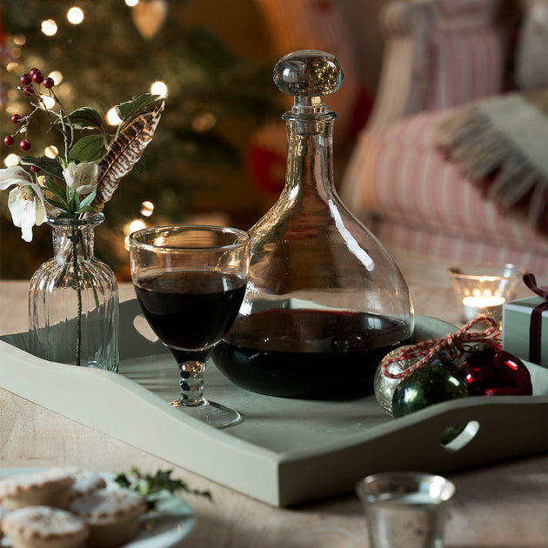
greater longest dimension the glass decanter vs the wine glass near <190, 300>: The glass decanter.
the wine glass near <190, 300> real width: 7.7 centimetres.
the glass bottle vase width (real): 7.2 centimetres.
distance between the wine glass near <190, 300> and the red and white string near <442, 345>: 19.3 centimetres.
